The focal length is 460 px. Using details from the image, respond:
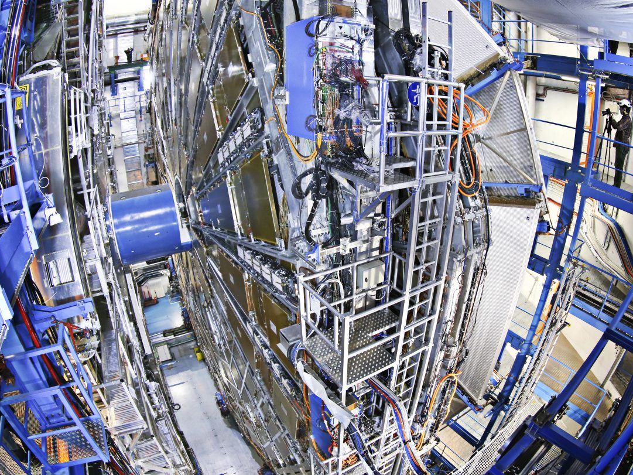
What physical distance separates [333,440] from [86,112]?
5314 millimetres

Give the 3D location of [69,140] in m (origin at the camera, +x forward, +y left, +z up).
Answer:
(5.56, 2.94, 1.16)

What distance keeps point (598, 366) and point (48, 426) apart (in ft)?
35.7

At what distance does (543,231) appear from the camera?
8.31 meters

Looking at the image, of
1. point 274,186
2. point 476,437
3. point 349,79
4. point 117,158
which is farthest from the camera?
point 117,158

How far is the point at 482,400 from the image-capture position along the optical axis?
29.9ft

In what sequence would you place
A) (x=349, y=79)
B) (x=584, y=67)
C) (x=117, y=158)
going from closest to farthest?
(x=349, y=79), (x=584, y=67), (x=117, y=158)

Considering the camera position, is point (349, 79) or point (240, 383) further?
point (240, 383)

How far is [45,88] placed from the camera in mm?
5324

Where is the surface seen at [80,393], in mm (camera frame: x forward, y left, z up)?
(5298, 2675, -1773)

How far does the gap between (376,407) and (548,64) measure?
20.8 feet

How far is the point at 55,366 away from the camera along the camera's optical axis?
4.95 metres

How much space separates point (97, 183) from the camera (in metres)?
6.82

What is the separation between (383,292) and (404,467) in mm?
2535

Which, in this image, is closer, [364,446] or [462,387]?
[364,446]

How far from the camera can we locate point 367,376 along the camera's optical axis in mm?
4696

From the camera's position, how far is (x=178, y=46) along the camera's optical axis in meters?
7.66

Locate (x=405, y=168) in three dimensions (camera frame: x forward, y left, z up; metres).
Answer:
(4.74, -0.91, 0.70)

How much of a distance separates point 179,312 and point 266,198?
8356 mm

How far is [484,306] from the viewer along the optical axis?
8.32 metres

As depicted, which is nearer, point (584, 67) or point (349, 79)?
point (349, 79)

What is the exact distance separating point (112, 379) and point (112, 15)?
14.6 meters

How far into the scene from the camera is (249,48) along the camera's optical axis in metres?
4.99
